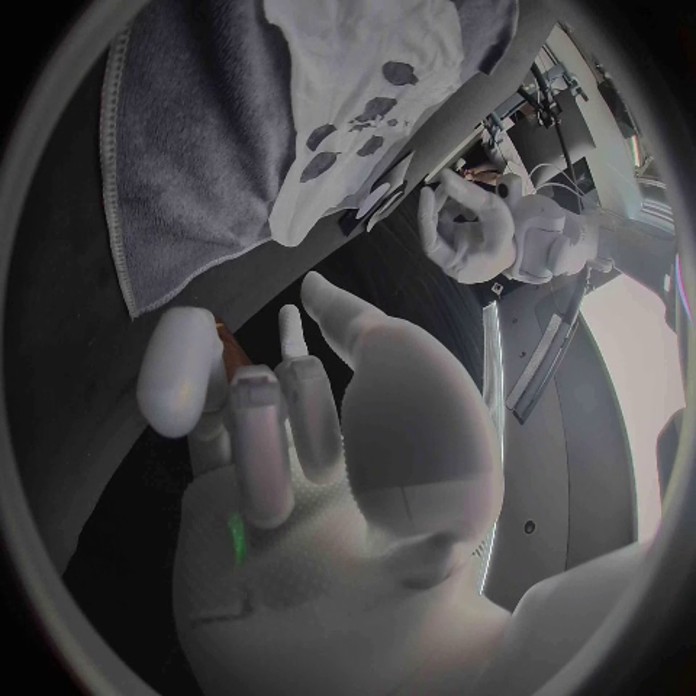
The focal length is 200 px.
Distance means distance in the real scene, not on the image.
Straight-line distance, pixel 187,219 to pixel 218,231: 0.03 metres.
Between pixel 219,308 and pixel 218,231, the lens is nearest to pixel 218,231.
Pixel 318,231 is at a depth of 0.29 metres.
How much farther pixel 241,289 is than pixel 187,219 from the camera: 0.15 metres.
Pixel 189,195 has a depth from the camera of 0.07 metres.
